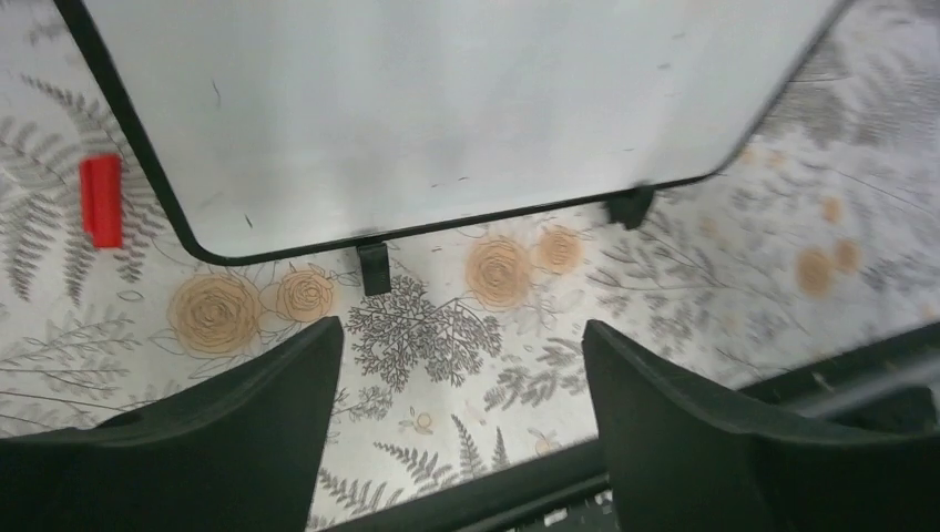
From the camera's view, which side of the small red cap near [102, 200], right or left, is nearer to the gripper? right
If this photo were rotated a quarter turn clockwise, which part would the small red cap near [102, 200] end up in, top or bottom? top
